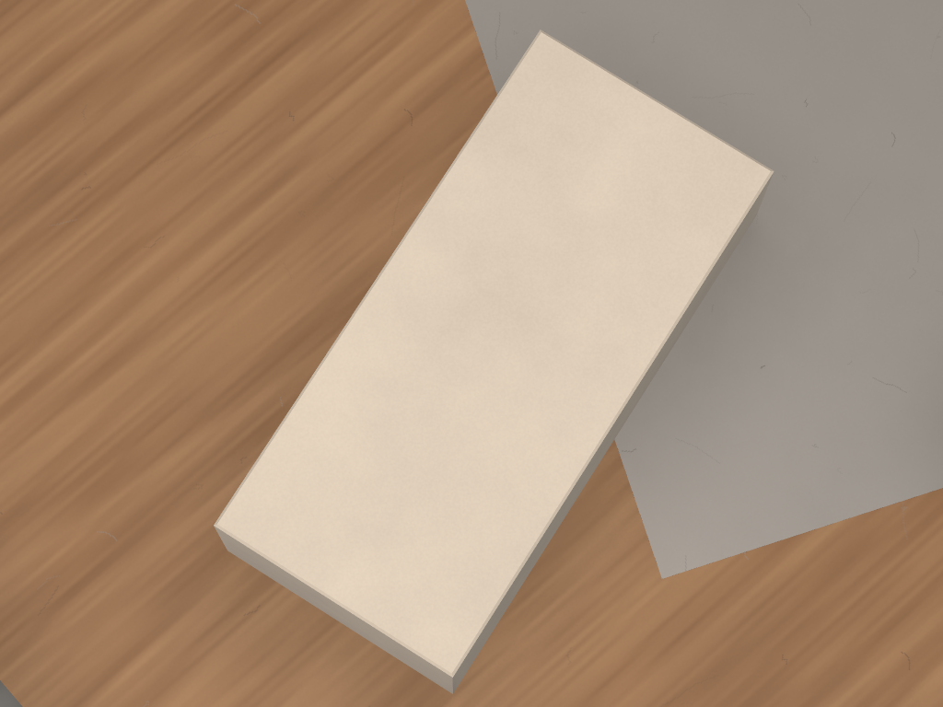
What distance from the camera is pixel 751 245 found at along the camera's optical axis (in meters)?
0.901

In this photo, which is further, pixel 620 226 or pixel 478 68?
pixel 478 68

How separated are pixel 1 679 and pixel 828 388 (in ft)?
0.876

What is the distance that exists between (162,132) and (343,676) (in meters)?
0.180

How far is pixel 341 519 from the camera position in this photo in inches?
32.62

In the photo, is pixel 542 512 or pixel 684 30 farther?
pixel 684 30

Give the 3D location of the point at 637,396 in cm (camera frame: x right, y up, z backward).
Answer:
(5.0, -1.3, -86.9)

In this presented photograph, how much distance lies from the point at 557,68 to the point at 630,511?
137 millimetres

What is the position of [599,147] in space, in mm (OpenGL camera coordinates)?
(38, 61, -852)

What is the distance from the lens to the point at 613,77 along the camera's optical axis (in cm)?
85.6

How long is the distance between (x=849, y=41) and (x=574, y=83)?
0.109 meters

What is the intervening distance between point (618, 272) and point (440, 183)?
0.191 ft

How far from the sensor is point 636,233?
2.777ft

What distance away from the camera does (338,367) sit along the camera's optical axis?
838 millimetres

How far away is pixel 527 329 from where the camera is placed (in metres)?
0.840

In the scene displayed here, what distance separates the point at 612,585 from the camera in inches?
34.63

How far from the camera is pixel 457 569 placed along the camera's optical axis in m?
0.826

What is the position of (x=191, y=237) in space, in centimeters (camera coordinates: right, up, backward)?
(-8.7, 3.6, -90.1)

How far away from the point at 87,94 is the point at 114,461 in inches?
4.63

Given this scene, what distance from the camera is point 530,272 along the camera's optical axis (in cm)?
84.4
